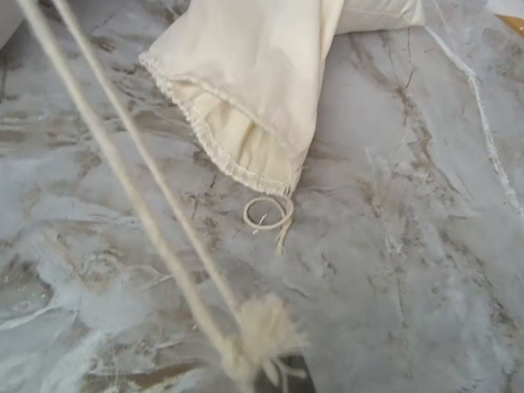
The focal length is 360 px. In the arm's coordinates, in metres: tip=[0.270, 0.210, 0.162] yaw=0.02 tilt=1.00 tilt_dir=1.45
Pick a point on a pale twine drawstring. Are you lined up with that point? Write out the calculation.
Pale twine drawstring: pixel (267, 347)
Spot straight below the gripper: (281, 368)
Gap right in the picture: about -0.005 m
Gap up in the picture: about 0.004 m
Picture right, in the arm's axes = (cos(yaw), sin(yaw)) = (cos(0.02), sin(0.02)) = (1.000, 0.020)
Picture up, in the arm's axes = (-sin(yaw), cos(yaw)) = (-0.020, 1.000)
Move = gap right * picture right + gap up * picture up = -0.005 * (1.000, 0.020) + 0.004 * (-0.020, 1.000) = (-0.005, 0.004) m
Goal = tip + move = (0.270, 0.210) + (-0.005, 0.004) = (0.265, 0.214) m
Length of the move = sqrt((-0.005)^2 + 0.004^2) = 0.006 m
Lined up (within 0.02 m)? 0.006 < 0.02, so yes
